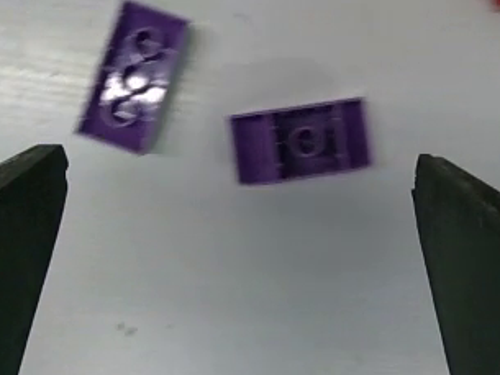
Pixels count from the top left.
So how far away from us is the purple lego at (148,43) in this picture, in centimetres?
about 28.4 centimetres
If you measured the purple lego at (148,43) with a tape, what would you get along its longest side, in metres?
about 0.060 metres
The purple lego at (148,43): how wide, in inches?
about 1.2 inches
